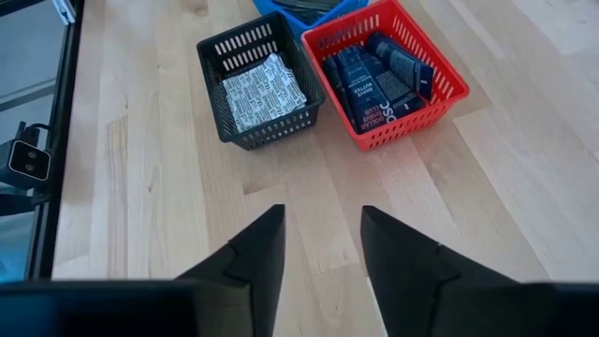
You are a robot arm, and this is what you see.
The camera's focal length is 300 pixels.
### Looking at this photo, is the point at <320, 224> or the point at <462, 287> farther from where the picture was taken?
the point at <320, 224>

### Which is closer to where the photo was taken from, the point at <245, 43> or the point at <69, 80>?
the point at <245, 43>

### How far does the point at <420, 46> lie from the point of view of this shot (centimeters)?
30.8 cm

